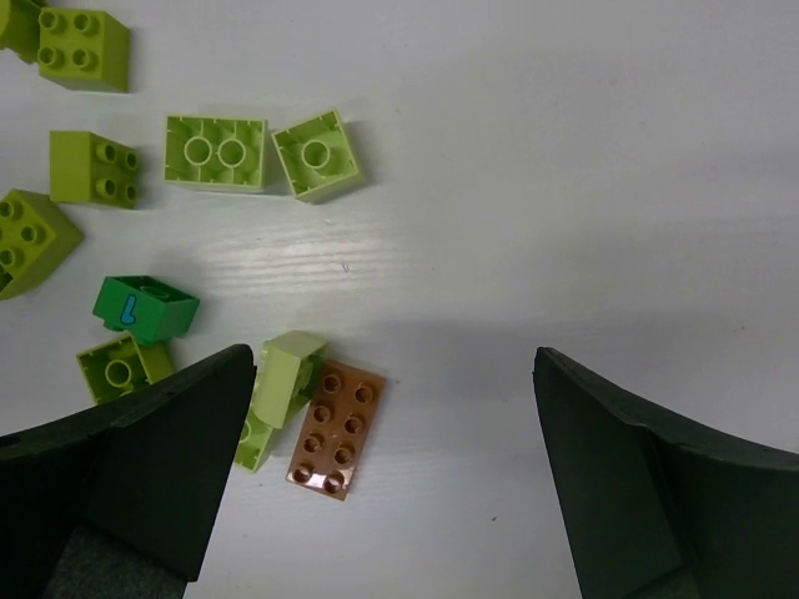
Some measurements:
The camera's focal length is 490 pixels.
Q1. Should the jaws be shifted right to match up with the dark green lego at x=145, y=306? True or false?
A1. False.

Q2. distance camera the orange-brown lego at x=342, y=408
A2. 24 cm.

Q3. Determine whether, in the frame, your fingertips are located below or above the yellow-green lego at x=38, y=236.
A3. Below.

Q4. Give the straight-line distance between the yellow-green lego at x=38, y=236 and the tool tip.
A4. 19 cm.

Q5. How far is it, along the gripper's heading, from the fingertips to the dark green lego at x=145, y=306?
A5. 5 cm.

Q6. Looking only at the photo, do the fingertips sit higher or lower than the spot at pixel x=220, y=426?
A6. Higher.

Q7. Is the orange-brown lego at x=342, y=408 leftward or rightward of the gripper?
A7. Left.

